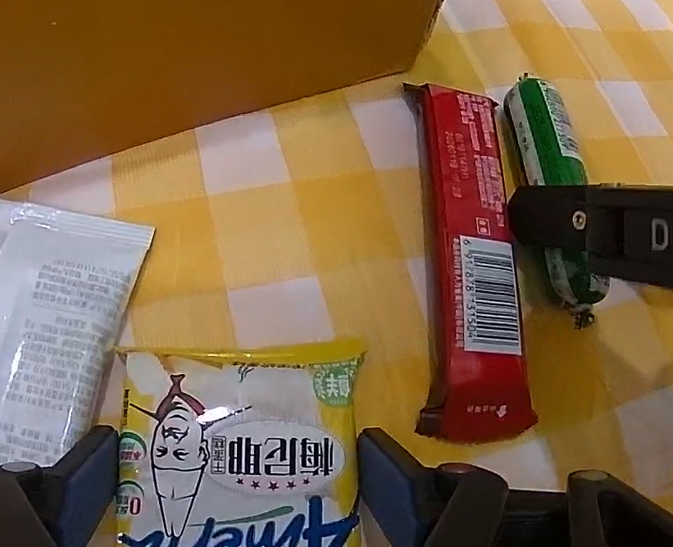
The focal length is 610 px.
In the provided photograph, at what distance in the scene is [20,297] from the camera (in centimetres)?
15.5

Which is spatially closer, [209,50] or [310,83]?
[209,50]

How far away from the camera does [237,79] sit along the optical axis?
0.609 feet

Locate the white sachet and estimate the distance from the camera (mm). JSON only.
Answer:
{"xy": [12, 324], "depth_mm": 151}

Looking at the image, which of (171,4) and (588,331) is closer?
(171,4)

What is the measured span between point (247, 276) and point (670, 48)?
9.49 inches

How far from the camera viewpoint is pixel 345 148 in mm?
204

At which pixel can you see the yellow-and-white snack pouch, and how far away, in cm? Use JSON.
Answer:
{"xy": [242, 488], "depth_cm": 14.2}

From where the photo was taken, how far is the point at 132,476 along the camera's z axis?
0.456ft

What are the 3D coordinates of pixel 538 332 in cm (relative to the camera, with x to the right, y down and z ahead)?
(6.3, 1.8, 18.4)

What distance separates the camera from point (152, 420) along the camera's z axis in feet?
0.477

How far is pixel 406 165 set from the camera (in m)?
0.205

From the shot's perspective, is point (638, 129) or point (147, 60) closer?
point (147, 60)

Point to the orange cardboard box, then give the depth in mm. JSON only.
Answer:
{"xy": [45, 20], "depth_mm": 131}

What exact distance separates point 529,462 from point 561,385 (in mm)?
27

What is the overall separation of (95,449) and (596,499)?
10.1 centimetres

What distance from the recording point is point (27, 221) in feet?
0.553

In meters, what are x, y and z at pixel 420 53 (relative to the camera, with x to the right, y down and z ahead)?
(0.034, -0.085, 0.228)

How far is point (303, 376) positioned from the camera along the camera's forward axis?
0.156 m

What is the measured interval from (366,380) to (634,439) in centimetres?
9.0
